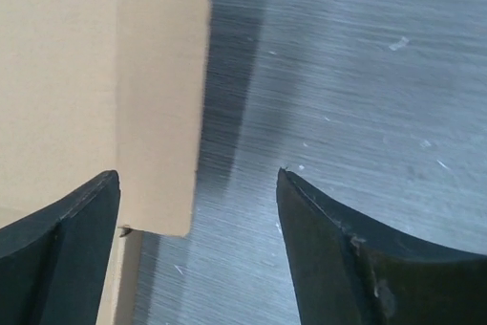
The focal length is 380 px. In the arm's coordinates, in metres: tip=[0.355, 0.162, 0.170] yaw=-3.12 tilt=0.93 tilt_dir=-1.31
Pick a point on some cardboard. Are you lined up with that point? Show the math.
Cardboard: pixel (53, 54)
Where the gripper would land if lowered vertically: (257, 157)
Offset right in the image ≈ -0.108 m
Offset up in the image ≈ 0.067 m
Image right, in the arm's axes = (cos(yaw), sin(yaw)) = (cos(-3.12), sin(-3.12)) = (-1.000, -0.022)
Image up, in the arm's axes = (-sin(yaw), cos(yaw)) = (0.022, -1.000)
Move = offset right · image right + offset up · image up = -0.108 · (-1.000, -0.022) + 0.067 · (0.022, -1.000) = (0.109, -0.065) m
Target = tip + move = (0.355, 0.162) + (0.109, -0.065) = (0.464, 0.097) m
Length of the move = √(0.109² + (-0.065)²) = 0.127 m
Lined up (within 0.02 m)? 0.127 ≥ 0.02, so no
